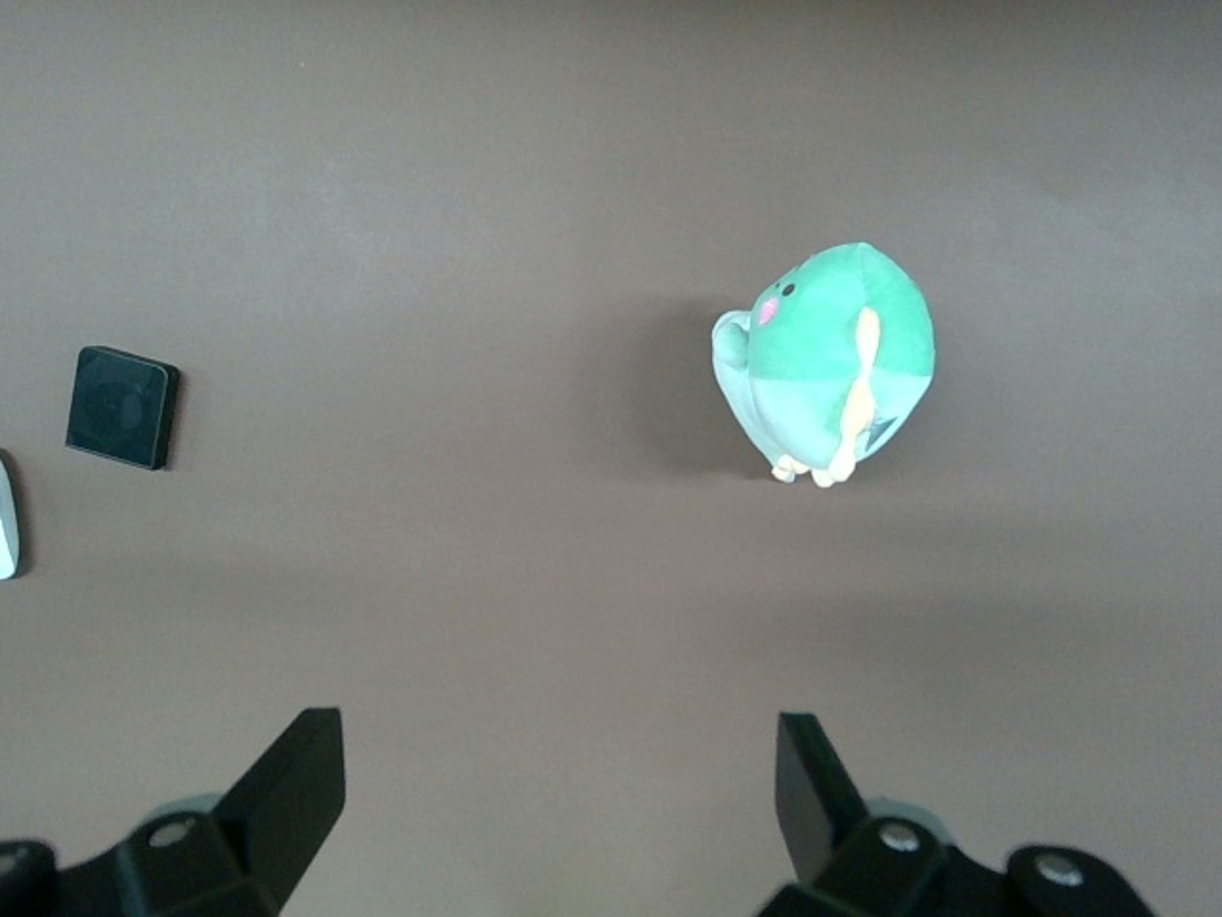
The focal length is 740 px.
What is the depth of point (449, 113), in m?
0.547
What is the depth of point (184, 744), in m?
0.631
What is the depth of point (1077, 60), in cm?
52.7
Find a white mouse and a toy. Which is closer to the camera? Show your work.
White mouse: pixel (10, 545), depth ≈ 59.6 cm
Toy: pixel (825, 367), depth ≈ 39.5 cm
Comparison: 39.5 < 59.6
Answer: toy
